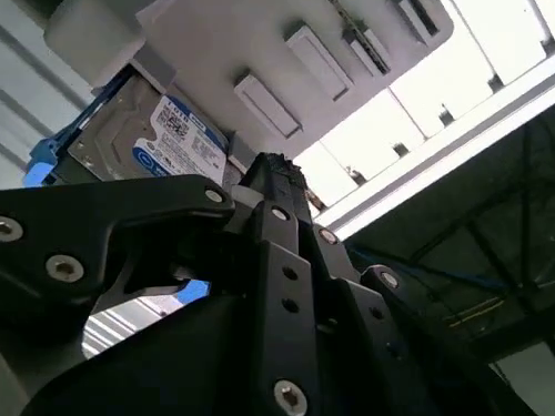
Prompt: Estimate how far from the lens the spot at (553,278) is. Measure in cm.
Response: Looks like 151.9 centimeters.

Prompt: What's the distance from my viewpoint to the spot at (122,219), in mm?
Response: About 87 millimeters.

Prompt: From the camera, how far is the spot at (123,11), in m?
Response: It's roughly 0.168 meters from the lens.

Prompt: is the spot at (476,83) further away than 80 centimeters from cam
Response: No.

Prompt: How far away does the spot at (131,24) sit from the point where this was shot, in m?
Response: Somewhere near 0.165 meters.

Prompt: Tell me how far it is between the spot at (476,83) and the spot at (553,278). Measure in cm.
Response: They're about 145.6 centimeters apart.

